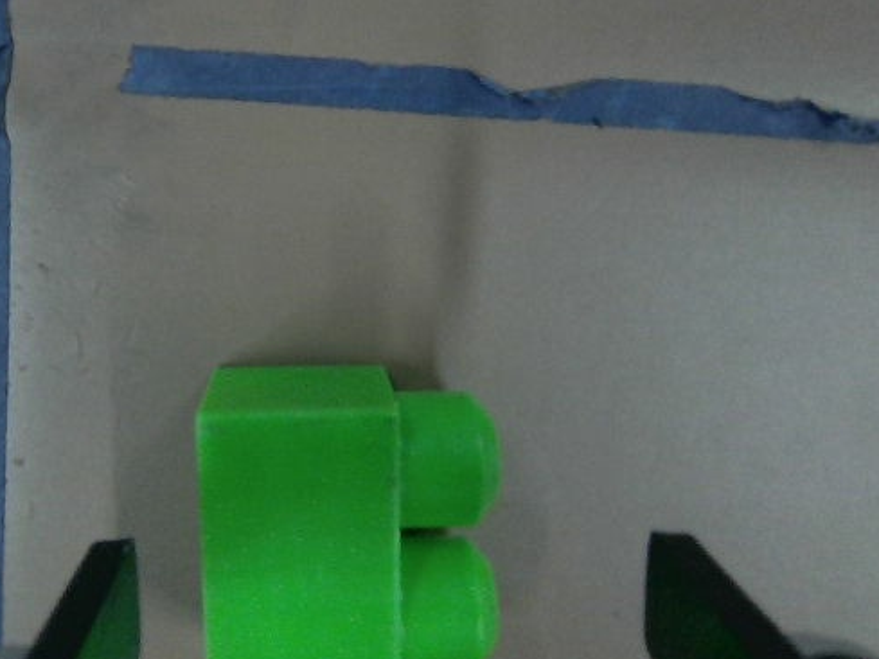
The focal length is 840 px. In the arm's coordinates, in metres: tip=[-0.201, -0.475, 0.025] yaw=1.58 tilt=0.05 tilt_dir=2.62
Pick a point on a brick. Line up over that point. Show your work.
Brick: pixel (306, 532)
Where the gripper would land: (386, 555)
Gap right in the image ≈ -0.015 m
Gap up in the image ≈ 0.005 m
Image right, in the arm's axes = (cos(yaw), sin(yaw)) = (cos(1.58), sin(1.58)) = (-0.009, 1.000)
Image up, in the arm's axes = (-sin(yaw), cos(yaw)) = (-1.000, -0.009)
Move = gap right × image right + gap up × image up = -0.015 × (-0.009, 1.000) + 0.005 × (-1.000, -0.009) = (-0.005, -0.015) m
Target = tip + move = (-0.201, -0.475) + (-0.005, -0.015) = (-0.206, -0.490) m
Distance to move = √((-0.005)² + (-0.015)²) = 0.016 m
Lined up before the move (within 0.02 m)? 0.016 < 0.02, so yes
